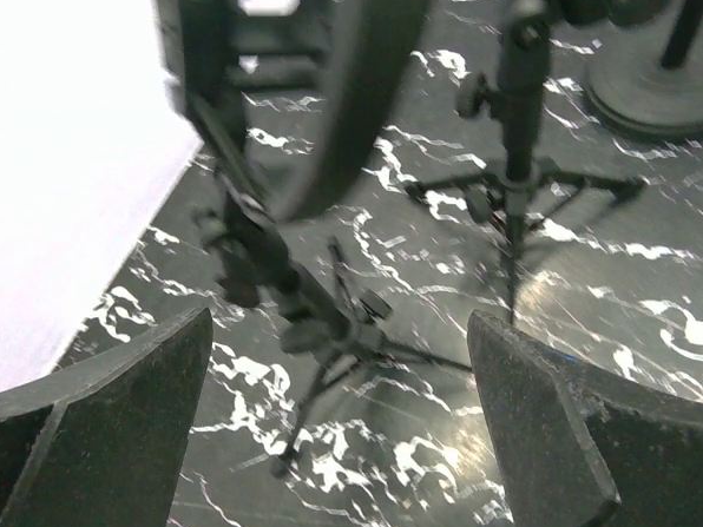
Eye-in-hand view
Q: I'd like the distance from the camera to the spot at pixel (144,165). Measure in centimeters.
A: Maybe 42.9 centimeters.
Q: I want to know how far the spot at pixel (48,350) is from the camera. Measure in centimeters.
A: Approximately 40.8 centimeters.
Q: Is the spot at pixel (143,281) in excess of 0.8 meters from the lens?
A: Nope.
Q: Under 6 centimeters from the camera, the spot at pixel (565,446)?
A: Nope.
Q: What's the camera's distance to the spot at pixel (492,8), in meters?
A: I'd say 0.436 meters.
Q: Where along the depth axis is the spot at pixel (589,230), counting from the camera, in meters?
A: The camera is 0.329 meters from the spot at pixel (589,230).
